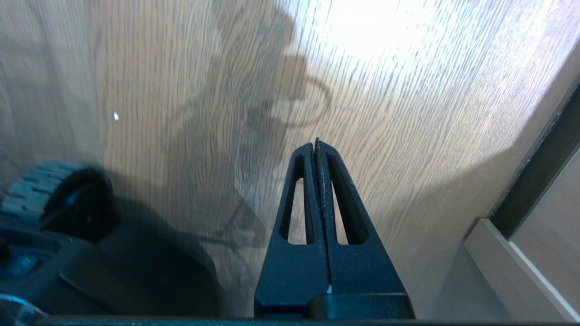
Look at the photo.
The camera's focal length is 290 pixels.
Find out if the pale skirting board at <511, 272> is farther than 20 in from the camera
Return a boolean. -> false
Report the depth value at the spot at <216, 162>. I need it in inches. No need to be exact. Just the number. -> 18
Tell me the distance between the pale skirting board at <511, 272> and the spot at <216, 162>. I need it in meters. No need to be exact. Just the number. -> 0.44
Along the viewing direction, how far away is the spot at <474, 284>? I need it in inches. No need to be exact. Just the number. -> 21
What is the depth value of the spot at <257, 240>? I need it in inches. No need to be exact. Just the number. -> 20
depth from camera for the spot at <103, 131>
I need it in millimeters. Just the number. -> 442
